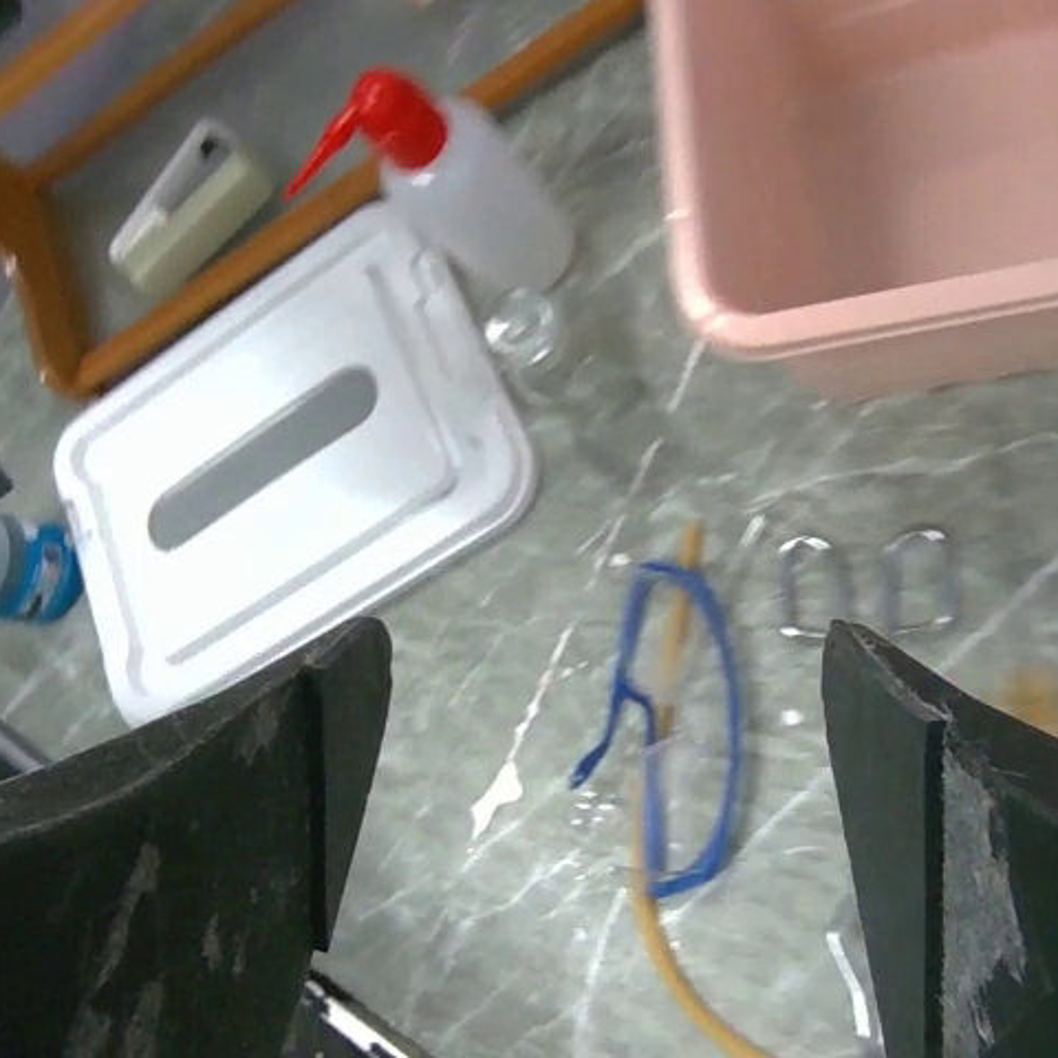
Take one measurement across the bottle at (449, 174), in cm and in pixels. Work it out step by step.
True span ≈ 6.3 cm
Edges: (423, 237), (479, 108)
Span in the image = √((479 − 423)² + (237 − 108)²) = 141 px
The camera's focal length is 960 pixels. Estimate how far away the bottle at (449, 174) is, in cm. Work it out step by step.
Depth = focal length × true span / span in the image = 960 × 6.3 / 141 = 42.9 cm
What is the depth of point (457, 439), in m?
0.503
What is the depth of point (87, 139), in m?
0.638
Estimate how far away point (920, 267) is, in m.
0.444
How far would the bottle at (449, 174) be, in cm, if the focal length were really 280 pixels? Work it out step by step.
Depth = focal length × true span / span in the image = 280 × 6.3 / 141 = 12.5 cm
